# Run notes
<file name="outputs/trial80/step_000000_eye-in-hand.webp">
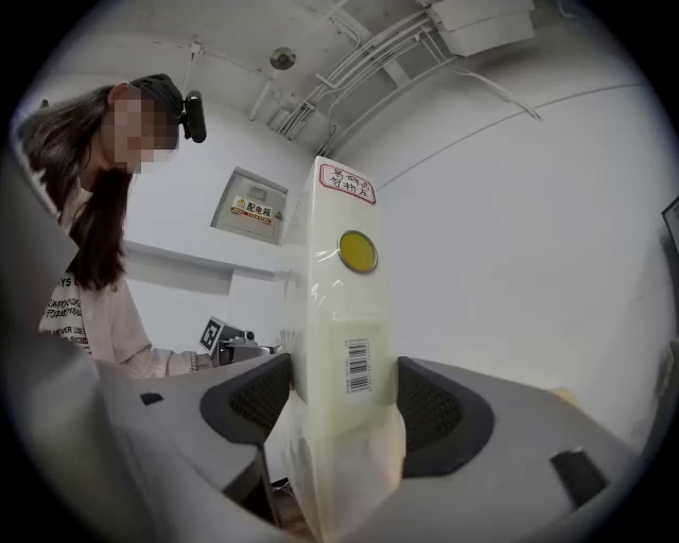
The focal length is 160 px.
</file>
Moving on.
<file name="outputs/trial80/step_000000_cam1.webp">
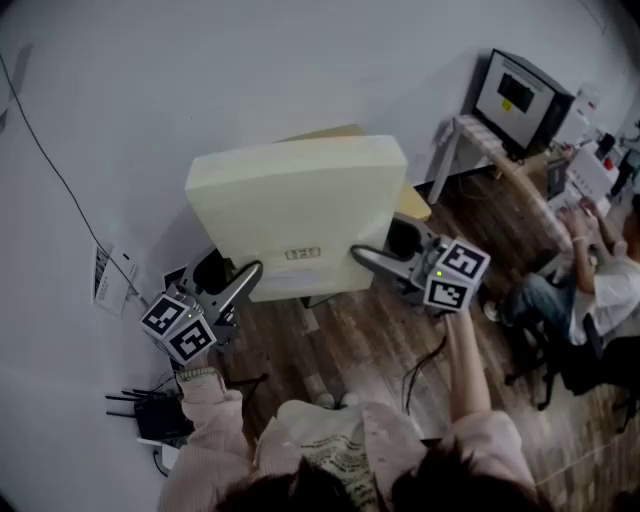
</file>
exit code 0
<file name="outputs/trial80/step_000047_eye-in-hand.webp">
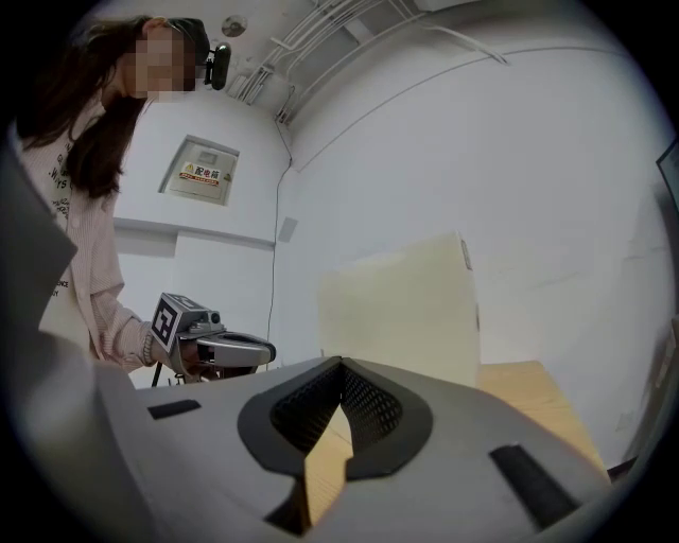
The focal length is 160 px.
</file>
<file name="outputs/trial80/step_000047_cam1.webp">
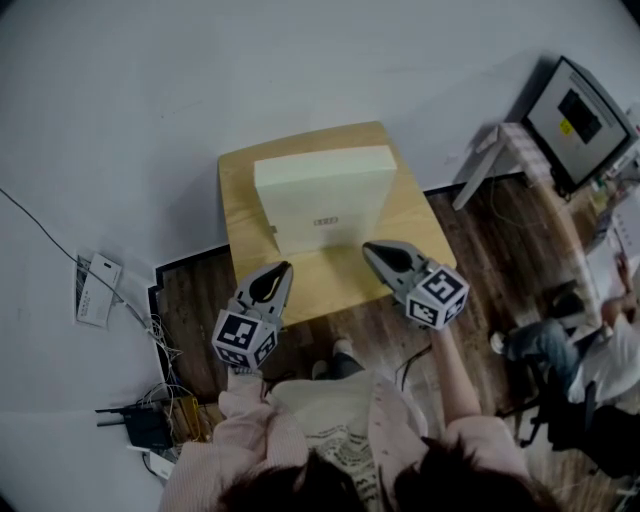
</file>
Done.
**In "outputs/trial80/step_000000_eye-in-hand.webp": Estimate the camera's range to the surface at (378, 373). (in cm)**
9.1 cm

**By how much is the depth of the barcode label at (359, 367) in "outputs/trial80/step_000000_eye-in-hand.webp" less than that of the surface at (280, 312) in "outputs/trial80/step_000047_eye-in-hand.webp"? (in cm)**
102.4 cm

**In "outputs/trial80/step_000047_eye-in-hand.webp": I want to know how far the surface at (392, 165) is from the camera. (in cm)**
62.7 cm

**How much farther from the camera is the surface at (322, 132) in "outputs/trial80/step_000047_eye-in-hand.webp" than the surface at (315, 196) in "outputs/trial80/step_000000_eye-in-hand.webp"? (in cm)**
88.0 cm

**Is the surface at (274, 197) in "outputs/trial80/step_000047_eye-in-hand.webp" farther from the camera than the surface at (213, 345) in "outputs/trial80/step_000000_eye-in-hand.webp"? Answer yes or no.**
yes

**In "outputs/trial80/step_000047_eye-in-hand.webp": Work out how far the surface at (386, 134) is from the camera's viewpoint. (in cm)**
64.5 cm

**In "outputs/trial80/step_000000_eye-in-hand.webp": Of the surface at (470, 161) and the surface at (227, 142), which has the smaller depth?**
the surface at (470, 161)

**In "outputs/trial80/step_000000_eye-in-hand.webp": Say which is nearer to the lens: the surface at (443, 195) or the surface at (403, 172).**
the surface at (443, 195)

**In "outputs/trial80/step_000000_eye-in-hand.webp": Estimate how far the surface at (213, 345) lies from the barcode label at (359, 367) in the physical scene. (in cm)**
28.6 cm

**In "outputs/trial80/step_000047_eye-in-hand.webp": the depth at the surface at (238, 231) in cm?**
89.4 cm

